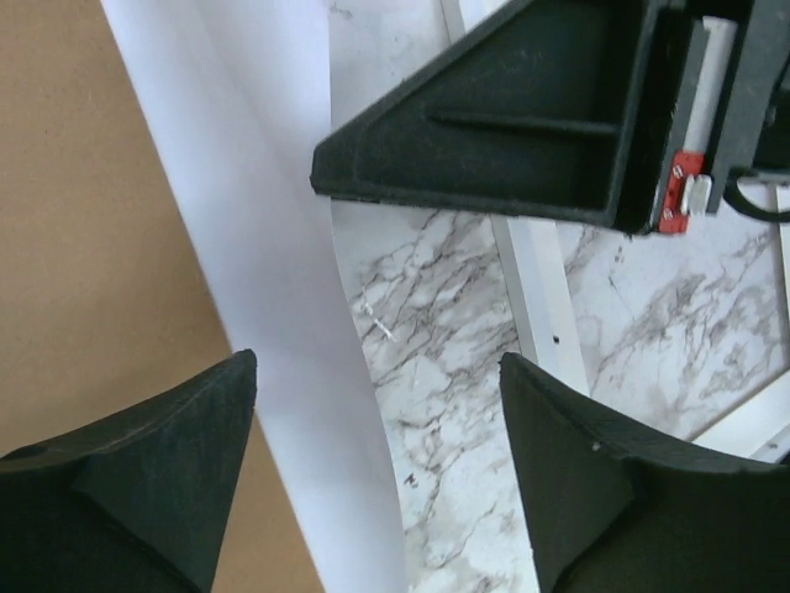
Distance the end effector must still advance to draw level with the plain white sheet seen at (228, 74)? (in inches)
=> Roughly 5.4 inches ahead of the tips.
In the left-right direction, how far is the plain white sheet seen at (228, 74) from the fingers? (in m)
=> 0.070 meters left, approximately.
